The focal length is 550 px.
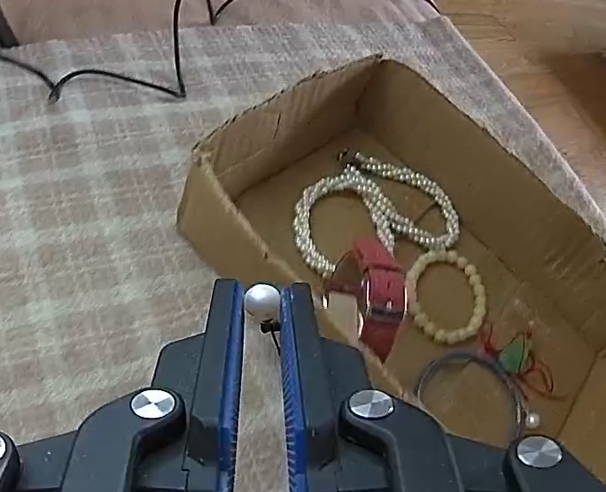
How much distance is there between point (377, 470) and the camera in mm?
77

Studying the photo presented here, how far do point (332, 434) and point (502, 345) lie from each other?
0.858ft

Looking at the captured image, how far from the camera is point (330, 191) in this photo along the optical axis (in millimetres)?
330

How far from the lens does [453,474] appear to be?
0.232 ft

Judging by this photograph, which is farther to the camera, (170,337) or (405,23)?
(405,23)

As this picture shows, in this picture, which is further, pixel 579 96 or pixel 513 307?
pixel 579 96

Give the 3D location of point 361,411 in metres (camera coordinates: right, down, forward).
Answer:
(0.009, 0.026, 0.083)

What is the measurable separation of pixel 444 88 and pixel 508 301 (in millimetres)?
208

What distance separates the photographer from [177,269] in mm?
282

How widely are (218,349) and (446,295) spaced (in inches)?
9.83

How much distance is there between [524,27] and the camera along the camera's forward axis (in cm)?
137.8

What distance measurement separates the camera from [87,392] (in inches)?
9.13

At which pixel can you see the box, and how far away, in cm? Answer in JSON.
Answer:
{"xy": [513, 166], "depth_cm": 32.6}

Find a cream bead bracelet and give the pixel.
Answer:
(446, 296)

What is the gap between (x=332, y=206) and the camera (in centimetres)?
33.0

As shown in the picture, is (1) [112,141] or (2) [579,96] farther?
(2) [579,96]

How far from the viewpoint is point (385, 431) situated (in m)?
0.080

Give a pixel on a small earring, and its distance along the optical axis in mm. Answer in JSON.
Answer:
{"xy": [260, 301], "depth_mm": 124}

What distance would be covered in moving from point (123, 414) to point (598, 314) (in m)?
0.332

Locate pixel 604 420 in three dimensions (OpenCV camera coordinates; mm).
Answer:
(171, 105, 267)
